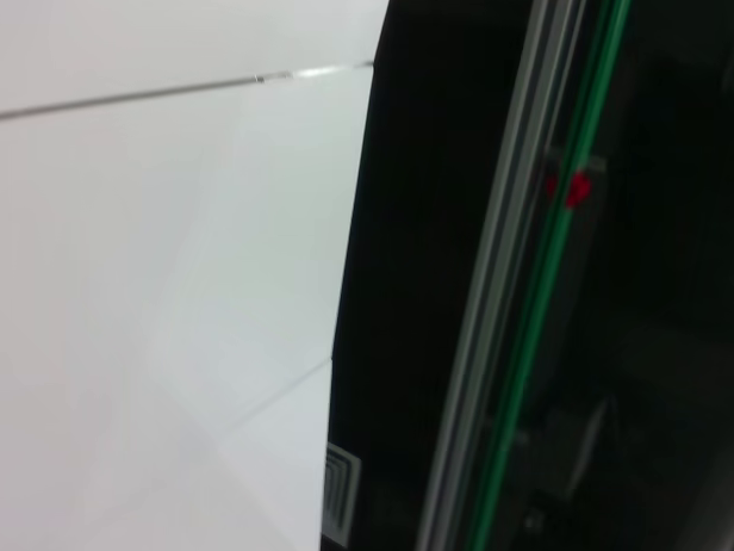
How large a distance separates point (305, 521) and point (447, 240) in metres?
1.660

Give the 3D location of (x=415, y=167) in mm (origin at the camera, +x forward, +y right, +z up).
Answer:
(2592, 172, 385)

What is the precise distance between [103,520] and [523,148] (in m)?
1.935

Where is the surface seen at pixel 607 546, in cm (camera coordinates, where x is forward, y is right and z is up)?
(273.7, 89.8, -101.6)

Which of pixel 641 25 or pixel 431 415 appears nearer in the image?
pixel 641 25

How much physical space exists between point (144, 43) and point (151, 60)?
0.046 ft

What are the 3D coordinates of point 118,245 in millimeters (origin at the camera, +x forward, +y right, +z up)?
(578, -197, 24)

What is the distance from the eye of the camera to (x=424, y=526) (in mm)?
2874

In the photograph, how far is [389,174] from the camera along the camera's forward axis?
2.658 metres

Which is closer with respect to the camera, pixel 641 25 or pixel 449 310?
pixel 641 25

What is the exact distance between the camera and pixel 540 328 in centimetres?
256.2

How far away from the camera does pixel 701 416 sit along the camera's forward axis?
8.025 feet

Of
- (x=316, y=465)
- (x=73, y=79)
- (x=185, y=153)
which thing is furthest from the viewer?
(x=316, y=465)

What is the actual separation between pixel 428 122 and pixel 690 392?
126.7 cm

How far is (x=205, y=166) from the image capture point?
635 mm

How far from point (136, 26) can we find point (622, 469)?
8.249ft

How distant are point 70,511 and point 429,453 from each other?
2.384 m

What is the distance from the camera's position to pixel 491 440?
9.027ft

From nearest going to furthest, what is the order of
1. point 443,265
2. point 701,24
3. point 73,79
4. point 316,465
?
point 73,79 < point 316,465 < point 701,24 < point 443,265

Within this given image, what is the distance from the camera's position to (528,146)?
232.2 centimetres

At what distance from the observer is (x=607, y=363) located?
2547mm

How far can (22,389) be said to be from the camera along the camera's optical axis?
0.545 metres

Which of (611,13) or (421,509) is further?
(421,509)
